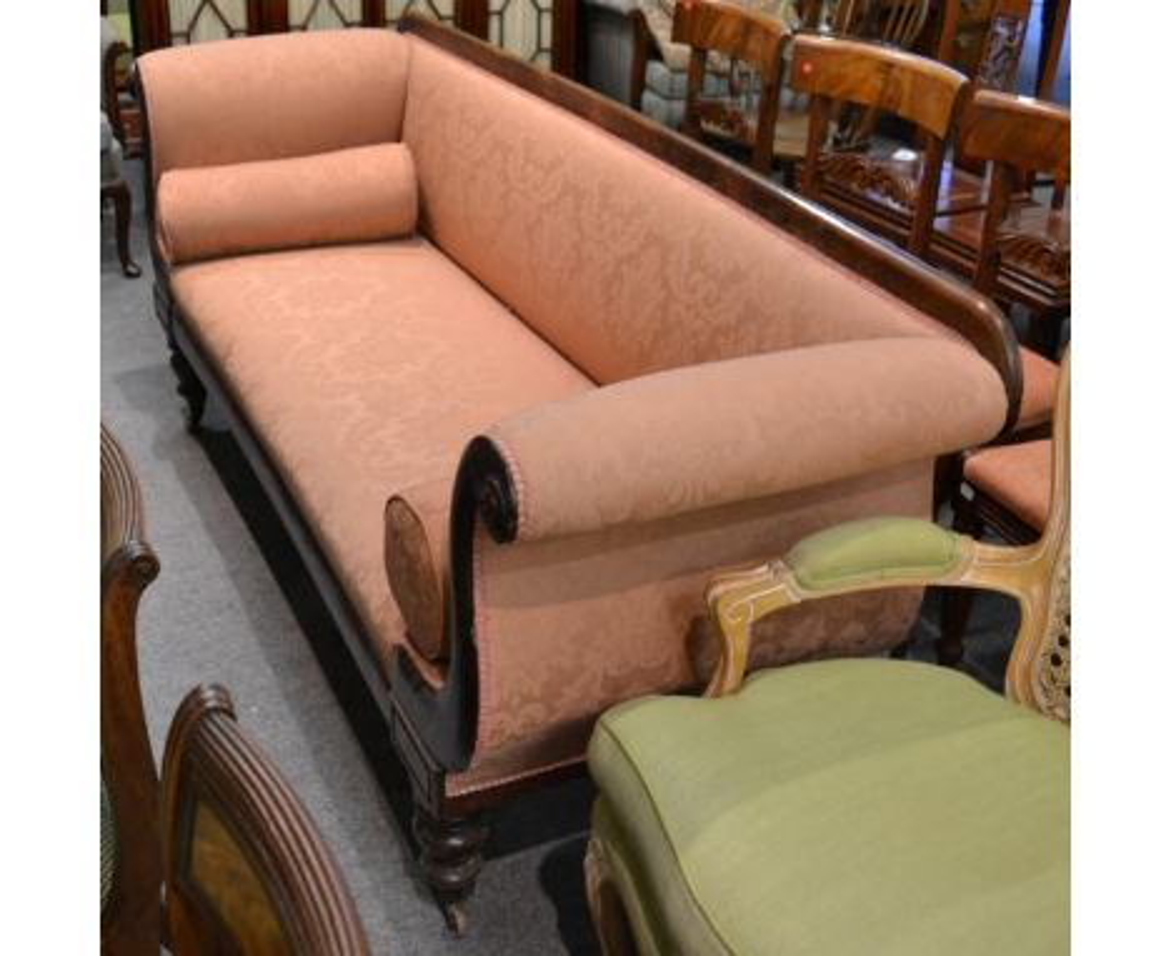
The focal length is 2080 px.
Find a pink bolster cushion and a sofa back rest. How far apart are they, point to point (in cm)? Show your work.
Pink bolster cushion: pixel (286, 203), depth ~ 431.3 cm
Sofa back rest: pixel (614, 236), depth ~ 365.1 cm
Gap in the image plane ~ 68.5 cm
Depth gap = 431.3 - 365.1 = 66.2 cm
Distance = sqrt(gap in the image plane**2 + depth gap**2) = sqrt(68.5**2 + 66.2**2) = 95.3 cm
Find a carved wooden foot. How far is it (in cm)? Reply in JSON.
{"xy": [451, 862], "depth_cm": 310.8}
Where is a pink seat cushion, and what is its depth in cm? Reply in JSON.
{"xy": [364, 384], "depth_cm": 374.3}
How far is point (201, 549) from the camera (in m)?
4.081
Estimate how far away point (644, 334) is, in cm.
356.2
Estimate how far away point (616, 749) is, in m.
2.829
